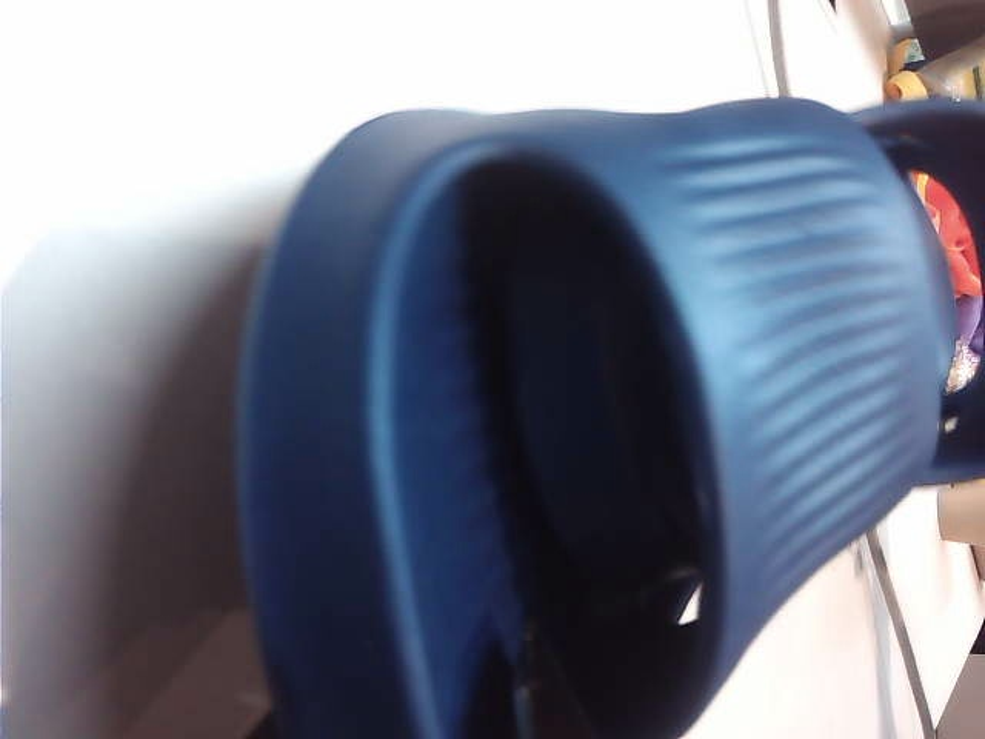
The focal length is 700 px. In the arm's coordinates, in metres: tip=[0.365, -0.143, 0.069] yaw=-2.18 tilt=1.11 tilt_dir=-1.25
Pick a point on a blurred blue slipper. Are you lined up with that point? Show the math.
Blurred blue slipper: at (801, 308)
Going straight down, the gripper lands at: (437, 651)
Error right in the image ≈ 0.027 m
Error up in the image ≈ 0.048 m
Image right, in the arm's axes = (cos(yaw), sin(yaw)) = (cos(-2.18), sin(-2.18)) = (-0.572, -0.820)
Image up, in the arm's axes = (-sin(yaw), cos(yaw)) = (0.820, -0.572)
Move = error right × image right + error up × image up = 0.027 × (-0.572, -0.820) + 0.048 × (0.820, -0.572) = (0.024, -0.050) m
New position = tip + move = (0.365, -0.143) + (0.024, -0.050) = (0.389, -0.193) m
Distance to move = √(0.024² + (-0.050)²) = 0.055 m
Lined up (within 0.02 m)? 0.055 ≥ 0.02, so no
